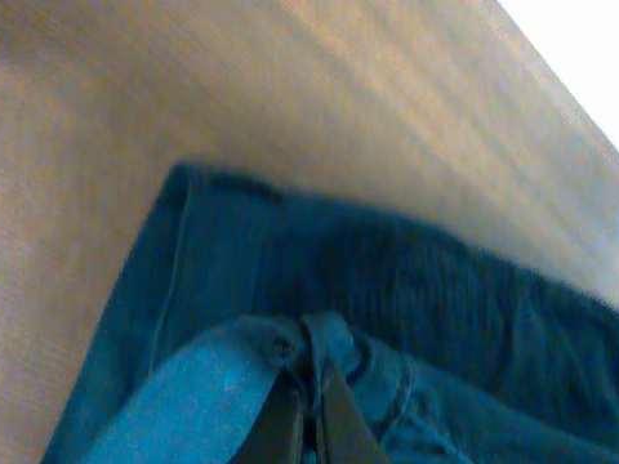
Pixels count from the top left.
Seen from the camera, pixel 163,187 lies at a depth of 8.1 in.
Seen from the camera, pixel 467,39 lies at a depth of 12.3 in.
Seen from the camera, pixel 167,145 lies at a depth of 8.2 in.
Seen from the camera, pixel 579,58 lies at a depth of 13.3 in.
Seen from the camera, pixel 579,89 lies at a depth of 14.2 in.
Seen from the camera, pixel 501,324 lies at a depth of 11.6 in.
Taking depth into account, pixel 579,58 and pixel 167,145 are 13.2 in apart.
